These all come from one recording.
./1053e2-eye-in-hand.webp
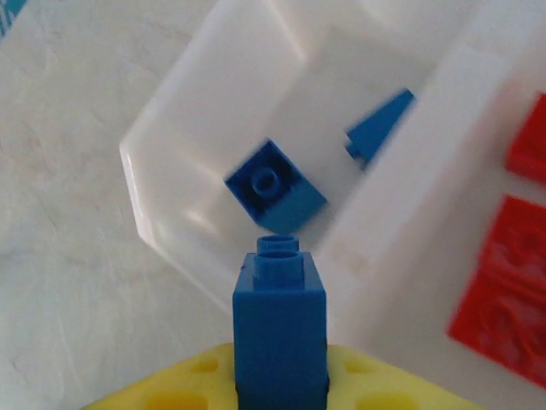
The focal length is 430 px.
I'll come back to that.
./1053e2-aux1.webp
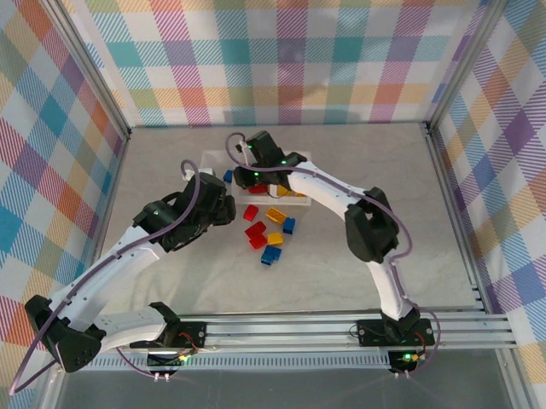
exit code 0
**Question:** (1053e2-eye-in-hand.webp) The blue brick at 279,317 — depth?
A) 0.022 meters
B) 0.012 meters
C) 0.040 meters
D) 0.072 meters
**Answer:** D

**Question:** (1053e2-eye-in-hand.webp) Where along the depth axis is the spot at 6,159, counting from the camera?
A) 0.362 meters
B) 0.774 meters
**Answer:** A

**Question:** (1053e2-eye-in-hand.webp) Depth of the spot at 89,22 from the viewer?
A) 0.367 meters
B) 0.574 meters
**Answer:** A

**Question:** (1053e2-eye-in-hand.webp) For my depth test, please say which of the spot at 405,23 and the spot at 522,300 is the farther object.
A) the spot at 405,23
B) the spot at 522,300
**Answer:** A

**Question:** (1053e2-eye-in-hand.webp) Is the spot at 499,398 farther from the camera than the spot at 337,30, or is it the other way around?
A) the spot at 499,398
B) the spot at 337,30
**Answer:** B

